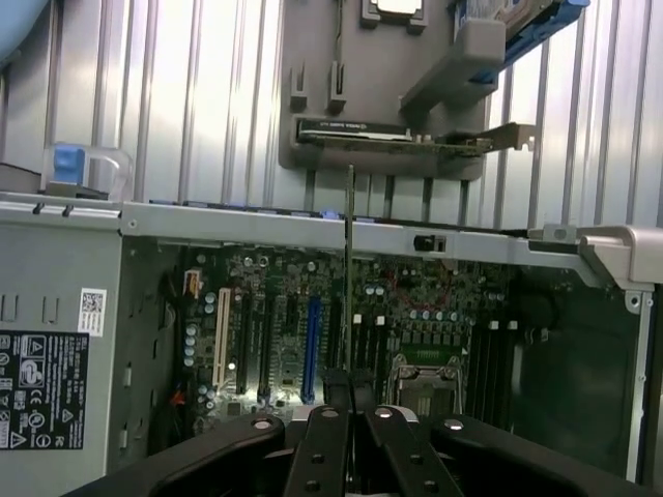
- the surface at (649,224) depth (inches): 17.9
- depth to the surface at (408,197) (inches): 16.3
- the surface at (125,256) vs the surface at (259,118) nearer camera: surface at (125,256)
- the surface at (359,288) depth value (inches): 15.3
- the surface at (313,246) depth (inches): 9.1
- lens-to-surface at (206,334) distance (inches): 14.5
